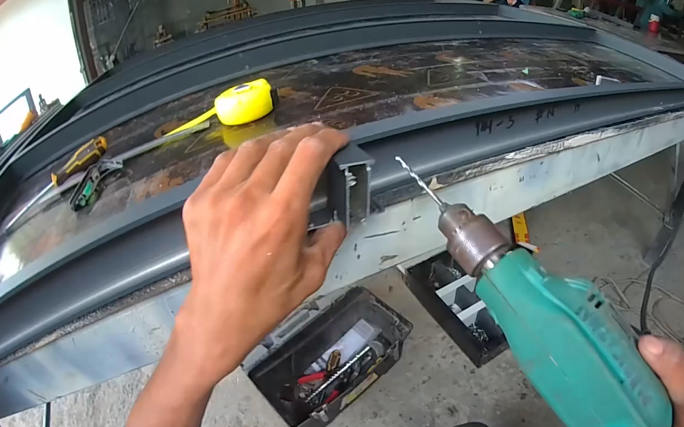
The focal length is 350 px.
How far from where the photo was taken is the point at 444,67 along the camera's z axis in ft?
1.764

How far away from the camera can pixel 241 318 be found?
17.7 centimetres

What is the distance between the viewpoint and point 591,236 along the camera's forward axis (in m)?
1.173

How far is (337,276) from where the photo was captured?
11.82 inches

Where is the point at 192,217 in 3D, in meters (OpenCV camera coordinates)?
(-0.084, 0.001, 0.183)

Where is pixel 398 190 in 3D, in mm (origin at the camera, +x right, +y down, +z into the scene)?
(44, -18, 267)

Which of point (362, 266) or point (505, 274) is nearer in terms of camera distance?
point (505, 274)

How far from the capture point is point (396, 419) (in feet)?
2.598

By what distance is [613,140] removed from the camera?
352 mm

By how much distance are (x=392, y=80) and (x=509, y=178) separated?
255mm

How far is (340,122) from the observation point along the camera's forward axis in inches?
14.96

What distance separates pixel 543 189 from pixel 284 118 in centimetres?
31.9

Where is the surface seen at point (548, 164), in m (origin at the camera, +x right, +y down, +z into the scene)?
(0.221, -0.057, 0.328)

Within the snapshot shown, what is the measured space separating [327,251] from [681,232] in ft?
6.075

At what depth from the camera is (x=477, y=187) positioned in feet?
1.002

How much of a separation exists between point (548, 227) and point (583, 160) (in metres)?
1.052

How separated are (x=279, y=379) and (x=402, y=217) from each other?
765 mm

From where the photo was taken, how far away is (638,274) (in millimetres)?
968

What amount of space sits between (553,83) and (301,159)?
1.667 ft
